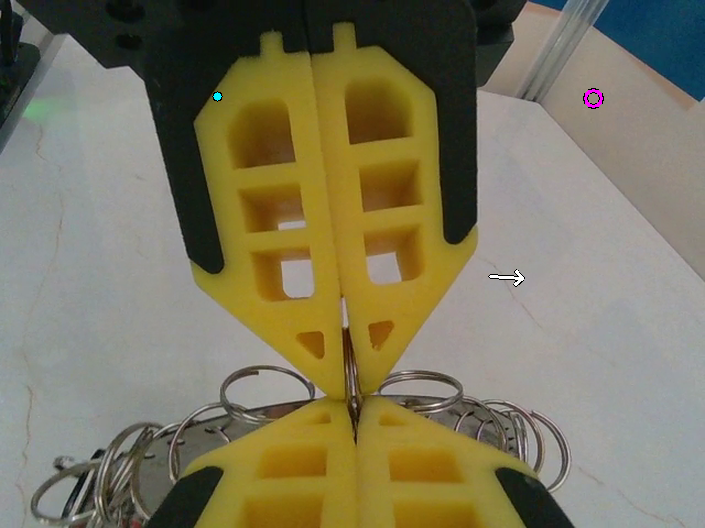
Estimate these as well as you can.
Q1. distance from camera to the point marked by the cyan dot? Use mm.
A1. It's 68 millimeters away.

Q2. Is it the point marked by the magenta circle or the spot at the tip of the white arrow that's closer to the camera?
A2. The spot at the tip of the white arrow sits closer.

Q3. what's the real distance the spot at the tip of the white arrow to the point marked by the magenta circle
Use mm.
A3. approx 472 millimeters

